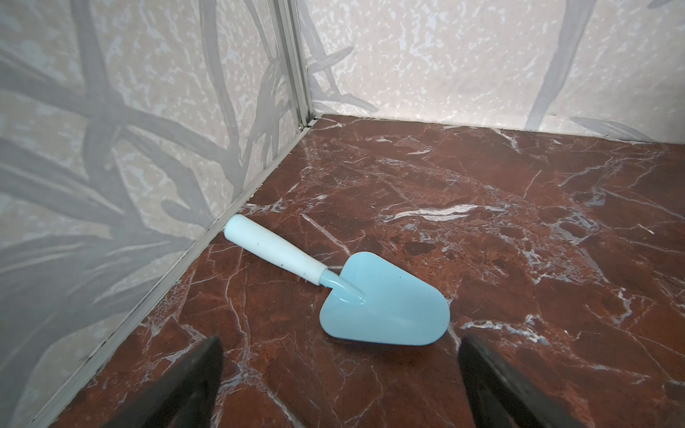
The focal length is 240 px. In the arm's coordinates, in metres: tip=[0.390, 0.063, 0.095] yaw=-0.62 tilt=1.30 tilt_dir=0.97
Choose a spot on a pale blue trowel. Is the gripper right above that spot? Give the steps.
Pale blue trowel: at (381, 306)
Spot straight below the gripper: (350, 406)
Error right in the image ≈ 0.027 m
Error up in the image ≈ 0.054 m
Image right, in the arm's axes = (cos(yaw), sin(yaw)) = (cos(-0.62), sin(-0.62)) = (0.814, -0.581)
Image up, in the arm's axes = (-sin(yaw), cos(yaw)) = (0.581, 0.814)
Move = error right * image right + error up * image up = 0.027 * (0.814, -0.581) + 0.054 * (0.581, 0.814) = (0.053, 0.028) m
Target = tip + move = (0.390, 0.063) + (0.053, 0.028) = (0.443, 0.091) m
Length of the move = sqrt(0.053^2 + 0.028^2) = 0.060 m
Lined up (within 0.02 m)? 0.060 >= 0.02, so no
